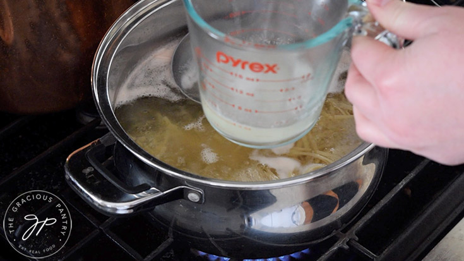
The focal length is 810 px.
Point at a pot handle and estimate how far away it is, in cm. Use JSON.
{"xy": [111, 187], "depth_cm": 71.6}
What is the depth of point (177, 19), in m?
0.86
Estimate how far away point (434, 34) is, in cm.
61.3
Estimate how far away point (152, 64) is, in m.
0.85
